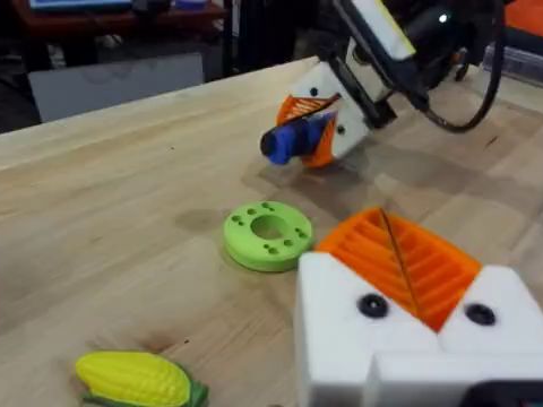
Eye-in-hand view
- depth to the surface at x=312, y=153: 503 millimeters
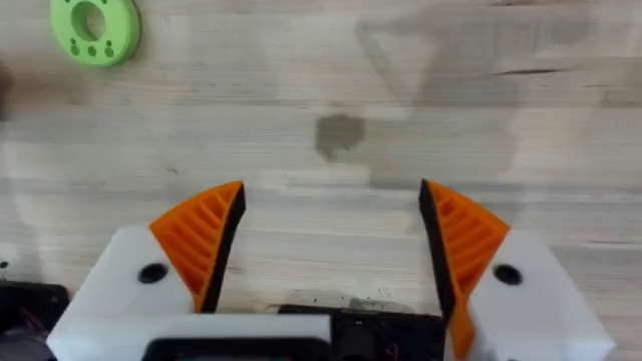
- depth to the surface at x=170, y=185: 434 millimeters
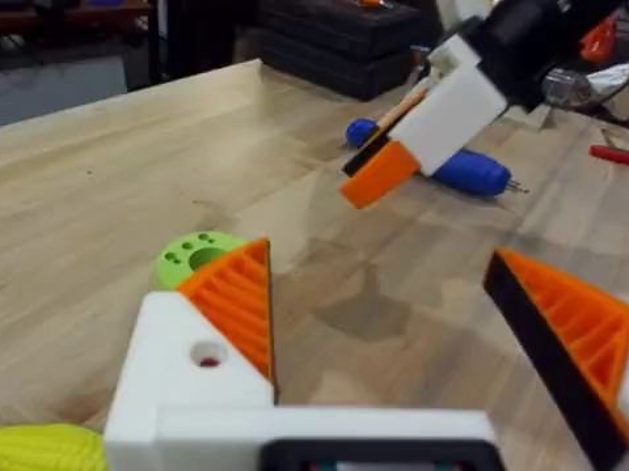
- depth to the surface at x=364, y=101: 796 millimeters
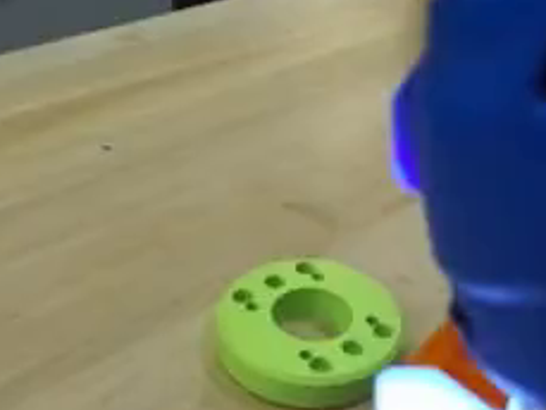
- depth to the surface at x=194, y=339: 417 millimeters
